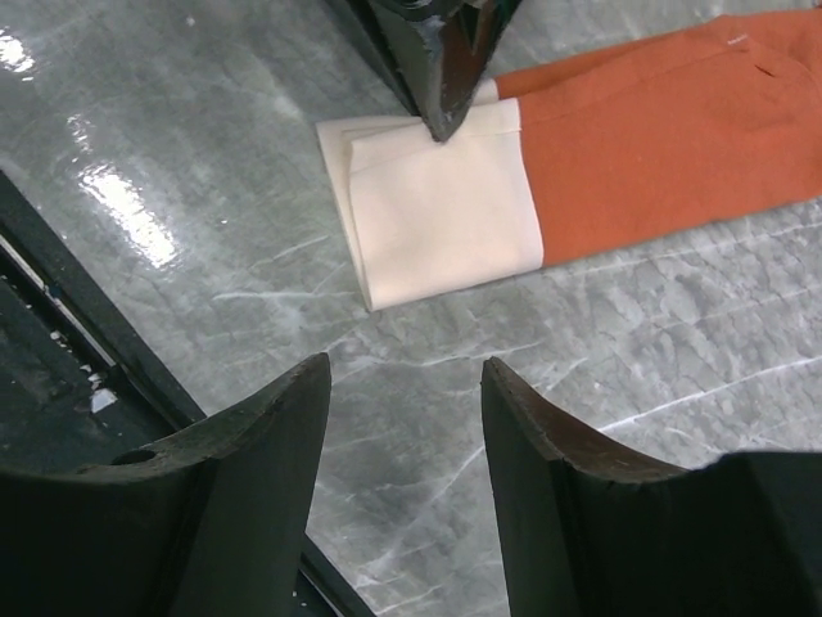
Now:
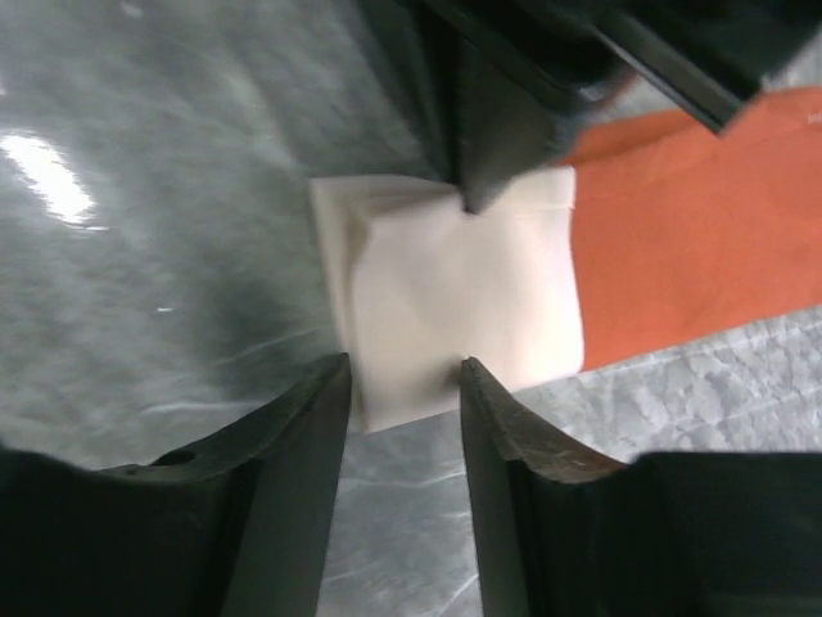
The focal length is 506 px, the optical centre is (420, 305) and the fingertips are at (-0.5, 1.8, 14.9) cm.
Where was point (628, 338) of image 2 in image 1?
[584, 237]
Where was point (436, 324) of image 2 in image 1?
[420, 228]
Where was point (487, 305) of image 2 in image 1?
[459, 212]
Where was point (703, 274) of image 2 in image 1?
[646, 181]
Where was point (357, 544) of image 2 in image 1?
[377, 412]
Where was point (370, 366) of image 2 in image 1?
[373, 263]
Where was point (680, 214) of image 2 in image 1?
[617, 130]
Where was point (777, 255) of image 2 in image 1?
[718, 160]
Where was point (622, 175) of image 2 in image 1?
[559, 101]
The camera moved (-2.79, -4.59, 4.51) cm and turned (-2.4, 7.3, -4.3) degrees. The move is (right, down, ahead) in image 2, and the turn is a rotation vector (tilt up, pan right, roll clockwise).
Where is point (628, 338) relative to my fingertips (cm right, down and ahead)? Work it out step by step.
In image 1: (584, 237)
Lens distortion: small
Corrected for the turn = (584, 237) rotated by (2.4, -7.3, 4.3) degrees = (521, 228)
Shift in y = 228 - 338 = -110 px
Pixels from centre = 228 - 305 = -77 px
Depth = (focal length * move down - pixels from centre * move ahead) / shift = (506 * (-4.59) - (-77) * 4.51) / (-110) = (-2322.54 - (-347.27)) / (-110) = -1975.27 / (-110) = 18.0 cm
Right of the camera = (x - centre x) * depth / focal length = (628 - 420) * 18.0 / 506 = 7.4 cm
Down from the camera = (y - centre y) * depth / focal length = (338 - 305) * 18.0 / 506 = 1.2 cm
Offset = (right, down, depth) - fingertips = (7.4, 1.2, 18.0) - (-0.5, 1.8, 14.9) = (7.9, -0.6, 3.1) cm
If I closed now, would that point be between the fingertips? no
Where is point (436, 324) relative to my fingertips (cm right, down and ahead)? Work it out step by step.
In image 1: (420, 228)
Lens distortion: small
Corrected for the turn = (420, 228) rotated by (2.4, -7.3, 4.3) degrees = (362, 203)
Shift in y = 203 - 324 = -121 px
Pixels from centre = 203 - 305 = -102 px
Depth = (focal length * move down - pixels from centre * move ahead) / shift = (506 * (-4.59) - (-102) * 4.51) / (-121) = (-2322.54 - (-460.02)) / (-121) = -1862.52 / (-121) = 15.4 cm
Right of the camera = (x - centre x) * depth / focal length = (436 - 420) * 15.4 / 506 = 0.5 cm
Down from the camera = (y - centre y) * depth / focal length = (324 - 305) * 15.4 / 506 = 0.6 cm
Offset = (right, down, depth) - fingertips = (0.5, 0.6, 15.4) - (-0.5, 1.8, 14.9) = (1.0, -1.2, 0.5) cm
If I closed now, would that point be between the fingertips? maybe
